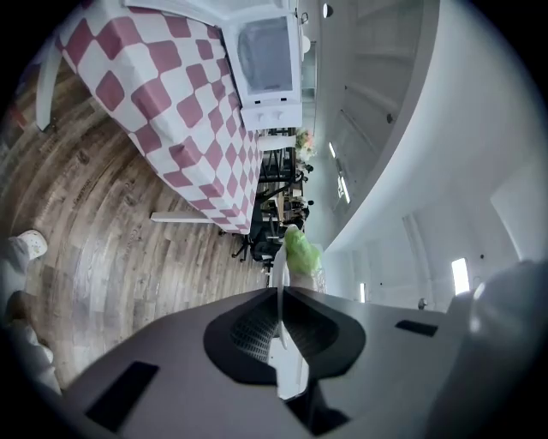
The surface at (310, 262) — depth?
0.10 m.
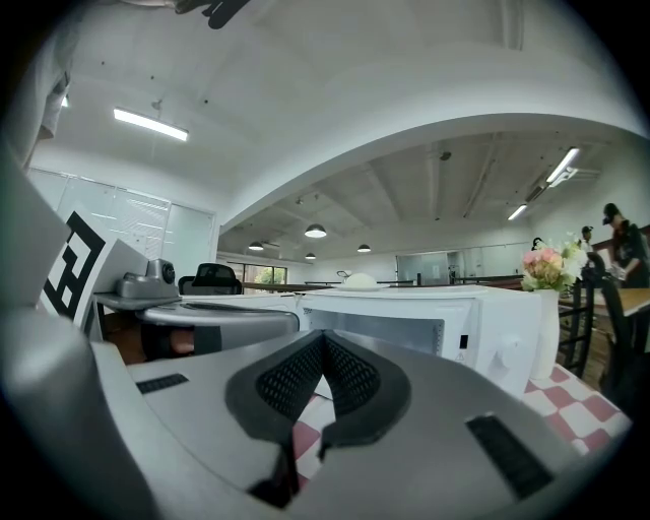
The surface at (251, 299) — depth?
0.25 m.
